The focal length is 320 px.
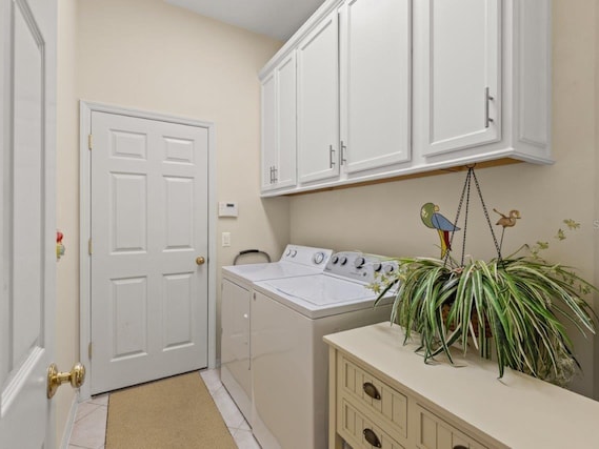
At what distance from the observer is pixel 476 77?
111cm

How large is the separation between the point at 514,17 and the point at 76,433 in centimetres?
288

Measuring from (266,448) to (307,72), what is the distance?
2.23 metres

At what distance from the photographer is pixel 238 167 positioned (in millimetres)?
2759

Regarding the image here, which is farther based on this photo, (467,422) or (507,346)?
(507,346)

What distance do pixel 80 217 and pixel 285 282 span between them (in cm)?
151

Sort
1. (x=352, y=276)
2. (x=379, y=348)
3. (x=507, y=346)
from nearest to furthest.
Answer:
(x=507, y=346)
(x=379, y=348)
(x=352, y=276)

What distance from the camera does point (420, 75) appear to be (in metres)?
1.31

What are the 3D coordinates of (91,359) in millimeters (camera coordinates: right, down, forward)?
(-1455, 942, 2236)

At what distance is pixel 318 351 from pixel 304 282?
23.1 inches

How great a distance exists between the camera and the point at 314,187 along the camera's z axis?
207cm

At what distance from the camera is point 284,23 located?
8.76 ft

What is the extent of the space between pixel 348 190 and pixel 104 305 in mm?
1924

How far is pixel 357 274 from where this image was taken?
5.99 feet

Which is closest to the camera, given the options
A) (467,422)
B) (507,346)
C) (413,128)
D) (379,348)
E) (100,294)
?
(467,422)

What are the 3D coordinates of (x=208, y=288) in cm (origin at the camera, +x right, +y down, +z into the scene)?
(-75, 53, 263)

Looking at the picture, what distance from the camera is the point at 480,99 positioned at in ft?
3.60

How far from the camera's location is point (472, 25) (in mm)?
1118

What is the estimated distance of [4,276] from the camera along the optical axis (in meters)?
0.47

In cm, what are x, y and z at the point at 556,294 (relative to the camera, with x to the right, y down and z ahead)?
(85, 23, 102)

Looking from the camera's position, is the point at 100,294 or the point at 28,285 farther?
the point at 100,294

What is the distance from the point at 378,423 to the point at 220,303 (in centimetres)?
194
